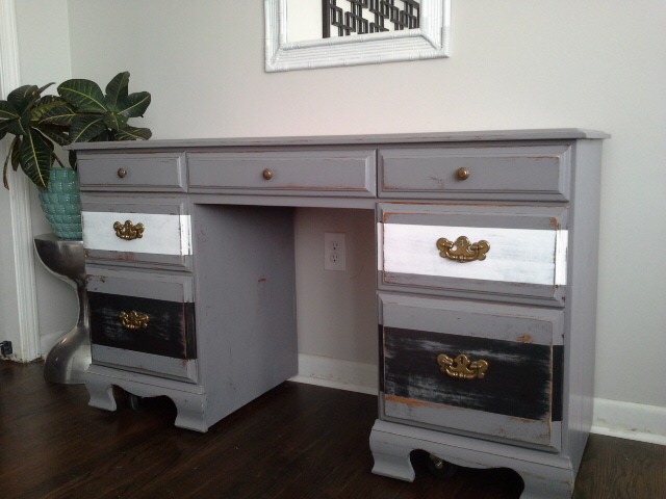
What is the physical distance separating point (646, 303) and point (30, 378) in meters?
2.00

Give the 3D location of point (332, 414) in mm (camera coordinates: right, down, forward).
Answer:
(-2, 485, 1860)

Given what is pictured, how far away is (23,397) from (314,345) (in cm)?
96

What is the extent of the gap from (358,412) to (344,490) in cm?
44

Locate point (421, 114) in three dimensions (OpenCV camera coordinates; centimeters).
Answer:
(26, -39, 181)

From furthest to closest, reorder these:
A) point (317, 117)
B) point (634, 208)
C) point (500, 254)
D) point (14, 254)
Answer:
1. point (14, 254)
2. point (317, 117)
3. point (634, 208)
4. point (500, 254)

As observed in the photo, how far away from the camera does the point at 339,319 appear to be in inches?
80.9

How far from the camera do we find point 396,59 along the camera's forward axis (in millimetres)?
1813

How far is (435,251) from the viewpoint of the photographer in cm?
135

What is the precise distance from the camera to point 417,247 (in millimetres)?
1371

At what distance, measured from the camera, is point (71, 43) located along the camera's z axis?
2.46 m

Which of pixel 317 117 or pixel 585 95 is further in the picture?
pixel 317 117

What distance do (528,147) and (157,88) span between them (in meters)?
1.51

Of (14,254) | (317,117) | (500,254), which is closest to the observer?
(500,254)

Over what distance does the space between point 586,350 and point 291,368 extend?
970 mm

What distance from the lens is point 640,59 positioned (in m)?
1.54

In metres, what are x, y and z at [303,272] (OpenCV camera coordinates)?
(-0.10, 0.08, 2.10)

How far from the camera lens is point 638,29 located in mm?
1528

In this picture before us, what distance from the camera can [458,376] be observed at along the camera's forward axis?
136cm

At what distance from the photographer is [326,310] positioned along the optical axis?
6.82 feet

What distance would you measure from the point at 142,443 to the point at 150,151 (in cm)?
79

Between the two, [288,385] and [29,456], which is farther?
[288,385]

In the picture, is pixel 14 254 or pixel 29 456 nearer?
pixel 29 456
